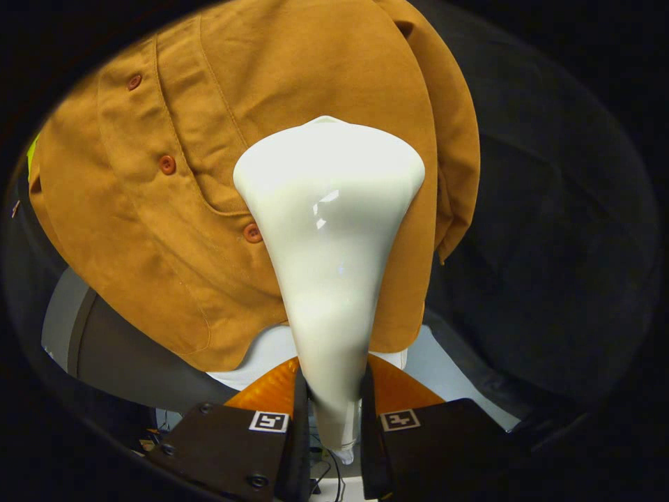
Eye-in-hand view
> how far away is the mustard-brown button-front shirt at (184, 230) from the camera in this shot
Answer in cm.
14.1
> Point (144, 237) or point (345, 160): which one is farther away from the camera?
point (144, 237)
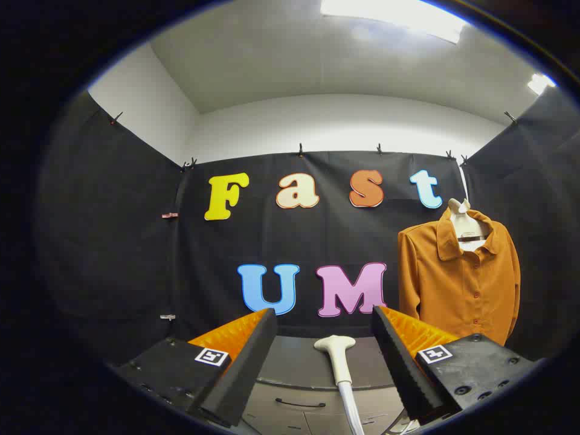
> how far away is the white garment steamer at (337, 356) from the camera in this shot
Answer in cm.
34.8
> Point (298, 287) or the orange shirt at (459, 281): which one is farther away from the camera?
point (298, 287)
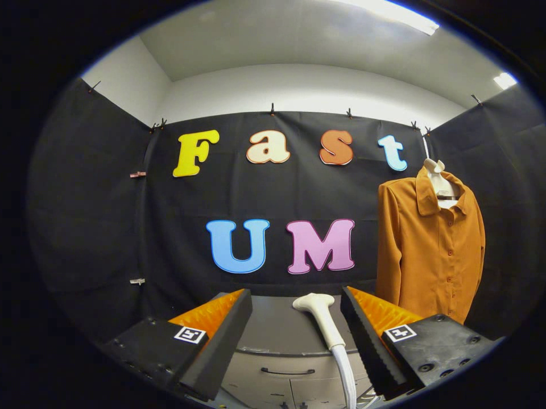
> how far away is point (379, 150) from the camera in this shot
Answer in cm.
95.8
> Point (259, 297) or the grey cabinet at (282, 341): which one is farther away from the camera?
point (259, 297)
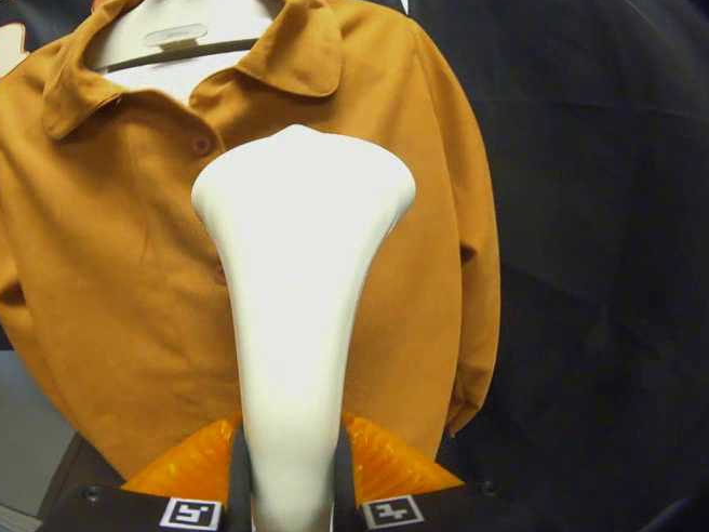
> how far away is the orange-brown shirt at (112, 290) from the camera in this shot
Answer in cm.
21.2
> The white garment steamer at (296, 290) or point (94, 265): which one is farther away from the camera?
point (94, 265)
